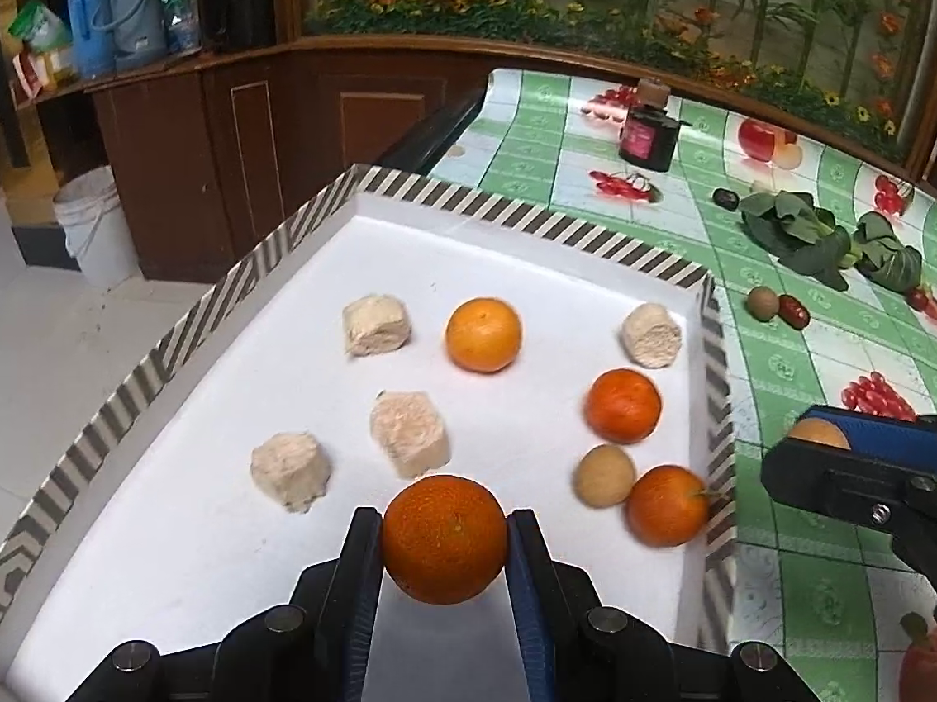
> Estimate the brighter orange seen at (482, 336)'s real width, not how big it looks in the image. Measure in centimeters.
3.4cm
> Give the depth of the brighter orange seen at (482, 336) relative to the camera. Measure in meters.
0.216m
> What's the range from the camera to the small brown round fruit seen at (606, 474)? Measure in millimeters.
183mm
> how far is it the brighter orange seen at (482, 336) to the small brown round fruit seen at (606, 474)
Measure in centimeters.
7.8cm
